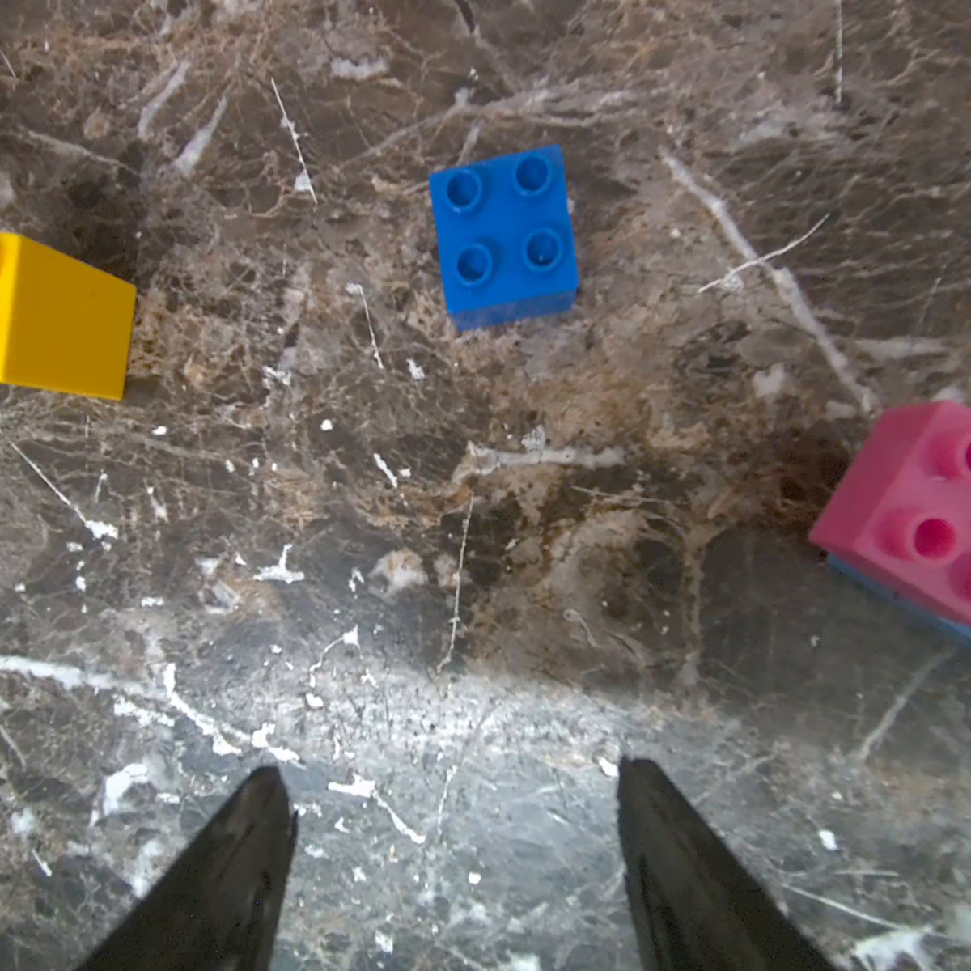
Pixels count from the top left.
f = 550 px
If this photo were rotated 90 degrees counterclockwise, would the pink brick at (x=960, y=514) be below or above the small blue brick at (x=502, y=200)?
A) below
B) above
B) above
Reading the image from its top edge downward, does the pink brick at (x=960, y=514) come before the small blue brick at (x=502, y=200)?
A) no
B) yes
A) no
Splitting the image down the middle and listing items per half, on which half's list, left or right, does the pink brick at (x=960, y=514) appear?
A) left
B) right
B) right
